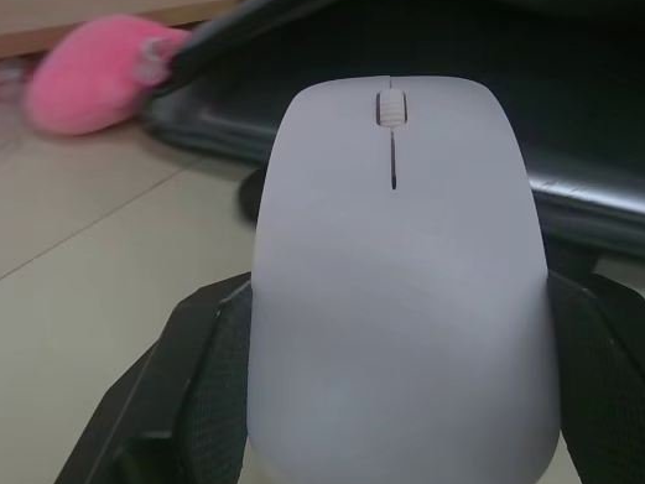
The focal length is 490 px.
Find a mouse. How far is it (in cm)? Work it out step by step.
Location: (404, 388)
Opposite edges: (253, 297), (547, 297)
Apparent span = 547 - 253 = 294 px
Physical span ≈ 5.2 cm
Depth = focal length · physical span / apparent span = 490 · 5.2 / 294 = 8.7 cm
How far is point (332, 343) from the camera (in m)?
0.084
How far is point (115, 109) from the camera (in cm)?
30.0
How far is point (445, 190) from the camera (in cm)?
9.5
